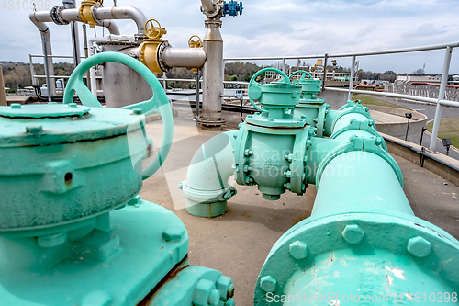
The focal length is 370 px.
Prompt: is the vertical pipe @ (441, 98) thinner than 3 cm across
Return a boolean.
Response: False

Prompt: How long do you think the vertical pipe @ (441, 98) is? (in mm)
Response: 939 mm

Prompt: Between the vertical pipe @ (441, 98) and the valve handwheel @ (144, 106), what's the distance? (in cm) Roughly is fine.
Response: 291 cm

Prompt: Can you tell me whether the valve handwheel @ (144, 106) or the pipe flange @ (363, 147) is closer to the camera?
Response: The valve handwheel

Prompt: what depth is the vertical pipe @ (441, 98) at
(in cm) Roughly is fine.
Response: 323 cm

